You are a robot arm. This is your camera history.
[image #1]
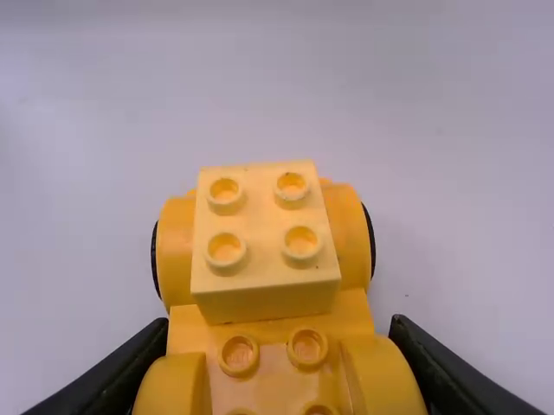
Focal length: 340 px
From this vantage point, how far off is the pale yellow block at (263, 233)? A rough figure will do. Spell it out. Seven centimetres.
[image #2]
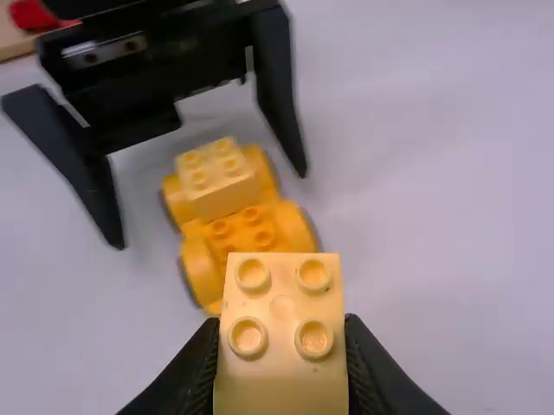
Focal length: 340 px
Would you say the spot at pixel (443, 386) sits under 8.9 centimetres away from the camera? No.
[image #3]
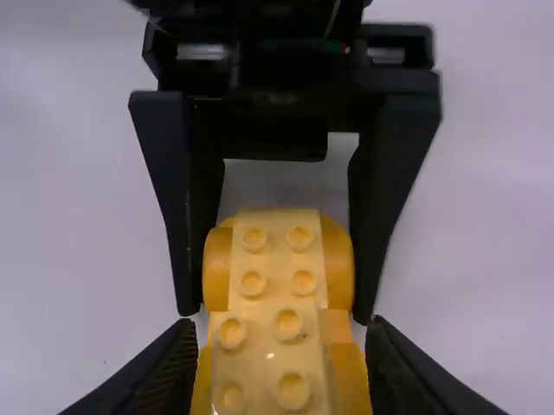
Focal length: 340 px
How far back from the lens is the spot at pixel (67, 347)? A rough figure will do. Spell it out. Fourteen centimetres.
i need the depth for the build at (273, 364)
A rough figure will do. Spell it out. Nine centimetres.
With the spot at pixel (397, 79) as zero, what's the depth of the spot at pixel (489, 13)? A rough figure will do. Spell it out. Nineteen centimetres.
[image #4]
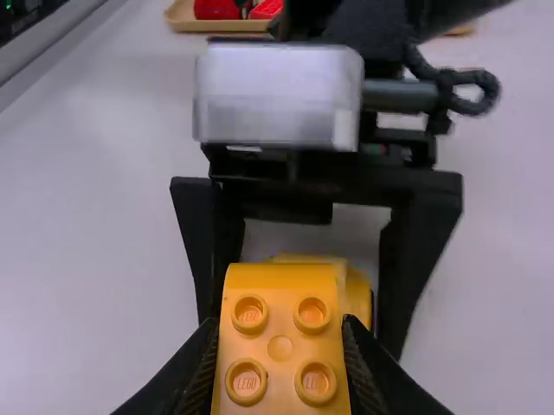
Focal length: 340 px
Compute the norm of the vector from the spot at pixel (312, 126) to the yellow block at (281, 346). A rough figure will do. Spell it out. Six centimetres.
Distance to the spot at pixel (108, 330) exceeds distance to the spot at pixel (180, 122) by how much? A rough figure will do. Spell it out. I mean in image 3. Three centimetres.
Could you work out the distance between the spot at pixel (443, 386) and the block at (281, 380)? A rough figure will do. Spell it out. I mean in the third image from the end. Eight centimetres.
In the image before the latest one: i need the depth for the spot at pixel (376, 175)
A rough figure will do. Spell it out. Eleven centimetres.
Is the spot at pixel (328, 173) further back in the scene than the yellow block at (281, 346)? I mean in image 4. Yes.
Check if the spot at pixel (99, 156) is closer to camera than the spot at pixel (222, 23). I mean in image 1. Yes.
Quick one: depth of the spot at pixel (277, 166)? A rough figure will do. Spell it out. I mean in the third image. Nineteen centimetres.
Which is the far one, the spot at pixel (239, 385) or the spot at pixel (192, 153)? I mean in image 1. The spot at pixel (192, 153).
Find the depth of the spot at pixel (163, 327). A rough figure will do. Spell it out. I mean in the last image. Seventeen centimetres.
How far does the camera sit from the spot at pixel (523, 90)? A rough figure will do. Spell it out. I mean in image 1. Eighteen centimetres.
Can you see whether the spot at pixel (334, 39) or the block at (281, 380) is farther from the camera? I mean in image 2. The spot at pixel (334, 39).
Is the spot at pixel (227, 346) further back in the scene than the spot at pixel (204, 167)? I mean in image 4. No.
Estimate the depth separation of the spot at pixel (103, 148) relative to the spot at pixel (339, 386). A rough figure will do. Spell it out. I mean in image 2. Twelve centimetres.
